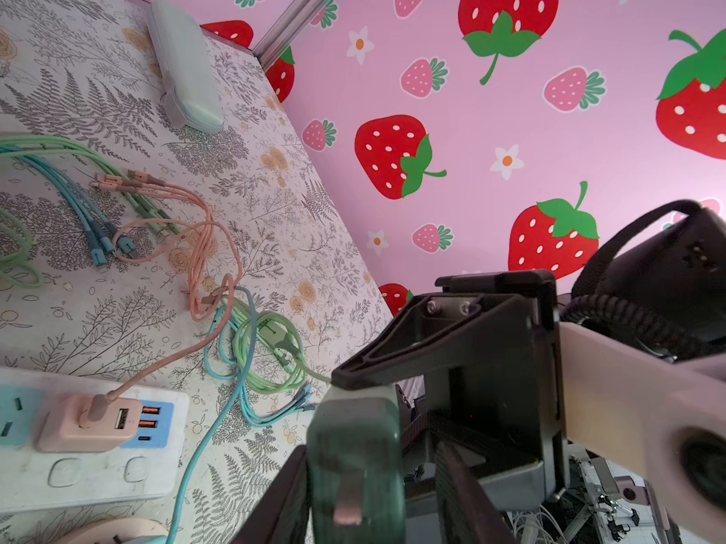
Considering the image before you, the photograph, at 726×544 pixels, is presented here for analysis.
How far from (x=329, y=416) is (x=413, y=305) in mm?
87

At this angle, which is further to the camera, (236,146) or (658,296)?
(236,146)

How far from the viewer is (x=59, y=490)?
20.2cm

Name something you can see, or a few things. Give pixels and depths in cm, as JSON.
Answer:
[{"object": "power strip", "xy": [62, 471], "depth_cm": 20.5}]

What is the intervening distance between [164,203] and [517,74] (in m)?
0.631

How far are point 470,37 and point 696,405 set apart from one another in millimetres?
696

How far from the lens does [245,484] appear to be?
32.5 centimetres

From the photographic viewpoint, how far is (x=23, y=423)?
203mm

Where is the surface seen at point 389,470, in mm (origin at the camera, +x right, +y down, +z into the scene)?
(7, 51, 81)

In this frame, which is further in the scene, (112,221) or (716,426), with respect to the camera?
(112,221)

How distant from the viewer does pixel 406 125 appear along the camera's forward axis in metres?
0.685

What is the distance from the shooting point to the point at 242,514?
0.311 m

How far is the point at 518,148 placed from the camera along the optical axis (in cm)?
61.4

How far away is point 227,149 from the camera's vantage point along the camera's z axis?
50.8 cm

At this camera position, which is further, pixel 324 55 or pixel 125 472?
pixel 324 55

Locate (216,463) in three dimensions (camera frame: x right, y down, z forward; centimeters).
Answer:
(-14.9, 18.3, 31.0)

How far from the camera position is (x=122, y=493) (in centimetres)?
22.4

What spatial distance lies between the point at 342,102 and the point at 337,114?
27 mm
